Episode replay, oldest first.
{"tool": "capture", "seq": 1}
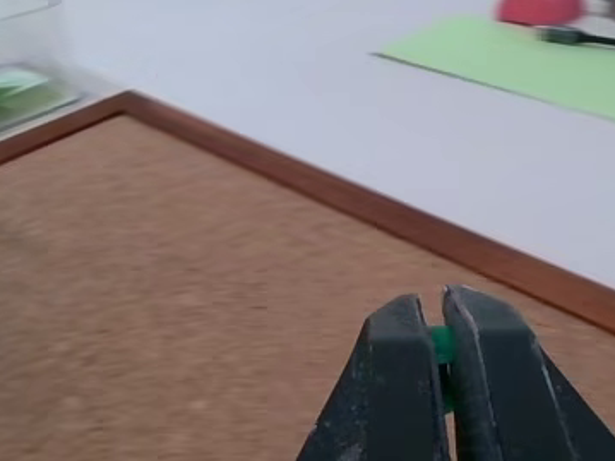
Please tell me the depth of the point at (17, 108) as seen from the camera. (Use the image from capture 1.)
Around 36 cm.

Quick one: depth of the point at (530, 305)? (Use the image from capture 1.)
Around 21 cm.

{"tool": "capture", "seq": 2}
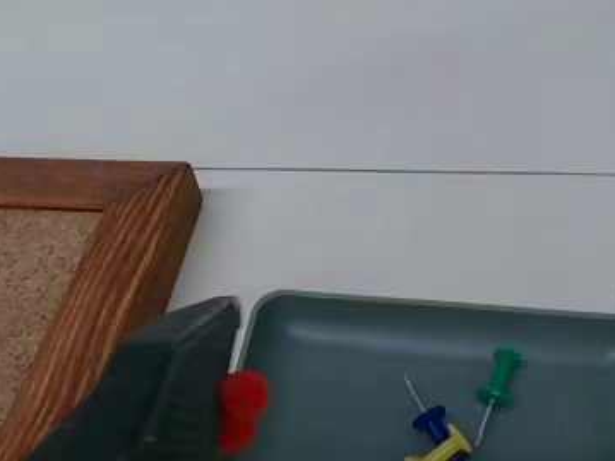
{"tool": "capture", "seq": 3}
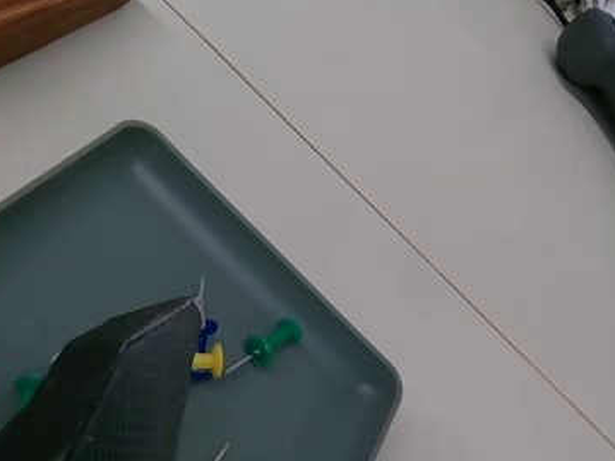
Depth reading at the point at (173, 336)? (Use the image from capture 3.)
Around 9 cm.

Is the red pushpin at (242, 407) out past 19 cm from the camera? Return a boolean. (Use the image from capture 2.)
False

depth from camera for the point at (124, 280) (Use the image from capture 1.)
Around 24 cm.

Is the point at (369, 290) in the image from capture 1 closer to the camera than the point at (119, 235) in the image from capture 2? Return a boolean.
False

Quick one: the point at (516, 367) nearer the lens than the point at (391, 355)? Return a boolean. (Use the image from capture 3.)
False

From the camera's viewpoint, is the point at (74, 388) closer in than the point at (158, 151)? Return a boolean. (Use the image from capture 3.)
True

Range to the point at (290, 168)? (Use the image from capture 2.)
Around 21 cm.

